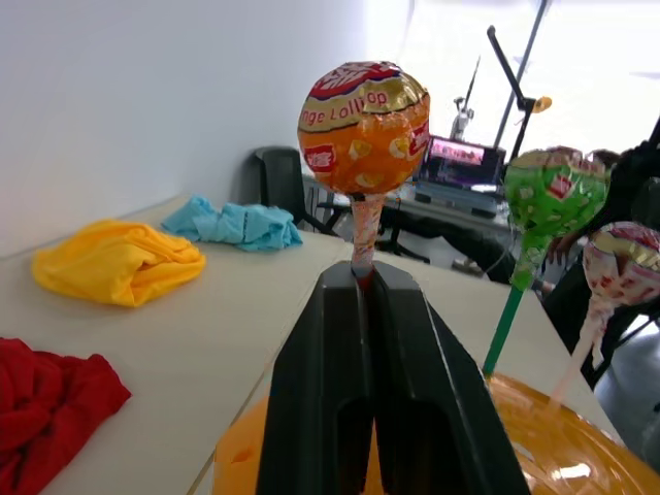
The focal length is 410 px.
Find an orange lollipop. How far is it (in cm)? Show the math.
Position in the image: (363, 127)
Endpoints: (298, 128), (428, 128)
Size in the image = 428 − 298 = 130 px
Physical size ≈ 3.1 cm
Depth = focal length × physical size ÷ size in the image = 410 × 3.1 ÷ 130 = 9.8 cm
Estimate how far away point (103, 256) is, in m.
0.502
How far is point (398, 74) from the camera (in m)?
0.098
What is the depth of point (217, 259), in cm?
70.4
